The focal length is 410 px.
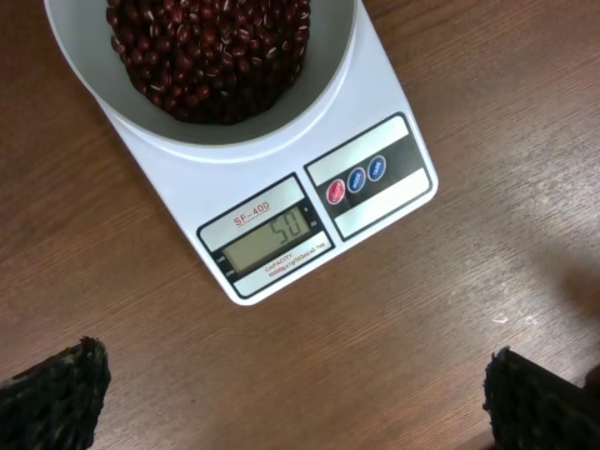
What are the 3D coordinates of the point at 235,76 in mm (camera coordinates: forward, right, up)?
(199, -31, 72)

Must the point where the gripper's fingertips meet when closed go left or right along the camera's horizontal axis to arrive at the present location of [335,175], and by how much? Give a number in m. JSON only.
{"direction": "right", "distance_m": 0.021}

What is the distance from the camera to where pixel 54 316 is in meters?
0.258

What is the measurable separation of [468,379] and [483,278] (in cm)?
8.2

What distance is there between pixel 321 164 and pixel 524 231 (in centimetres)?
16.4

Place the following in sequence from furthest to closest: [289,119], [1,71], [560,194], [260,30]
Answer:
[560,194], [1,71], [260,30], [289,119]

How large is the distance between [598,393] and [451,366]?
0.140 meters

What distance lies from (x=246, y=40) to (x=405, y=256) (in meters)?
0.173

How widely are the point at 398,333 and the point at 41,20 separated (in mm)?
297

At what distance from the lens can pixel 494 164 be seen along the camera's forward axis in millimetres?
279

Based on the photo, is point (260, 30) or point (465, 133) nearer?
point (260, 30)

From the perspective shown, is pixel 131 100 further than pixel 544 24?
No

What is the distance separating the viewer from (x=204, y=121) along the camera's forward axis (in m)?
0.202

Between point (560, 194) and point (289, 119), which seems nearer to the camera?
point (289, 119)

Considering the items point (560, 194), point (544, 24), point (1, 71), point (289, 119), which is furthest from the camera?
point (560, 194)

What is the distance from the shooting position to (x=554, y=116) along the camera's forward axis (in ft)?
0.913

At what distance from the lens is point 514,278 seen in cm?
29.9

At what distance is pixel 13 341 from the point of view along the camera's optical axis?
0.846 ft

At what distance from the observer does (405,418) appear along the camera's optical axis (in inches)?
12.19

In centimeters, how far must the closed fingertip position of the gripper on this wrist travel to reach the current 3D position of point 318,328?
19.4

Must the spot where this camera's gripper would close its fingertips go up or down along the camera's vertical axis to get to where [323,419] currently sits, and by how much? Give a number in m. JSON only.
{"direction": "down", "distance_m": 0.111}

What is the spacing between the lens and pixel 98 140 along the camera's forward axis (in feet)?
0.794

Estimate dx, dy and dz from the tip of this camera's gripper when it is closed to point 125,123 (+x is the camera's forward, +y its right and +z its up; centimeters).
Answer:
(6.5, -6.9, 7.4)

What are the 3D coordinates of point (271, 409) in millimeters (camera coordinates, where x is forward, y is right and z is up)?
(292, -20, -133)

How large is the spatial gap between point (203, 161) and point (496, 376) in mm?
181

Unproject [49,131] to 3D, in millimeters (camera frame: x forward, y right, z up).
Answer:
(237, -146, 54)

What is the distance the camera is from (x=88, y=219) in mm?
250
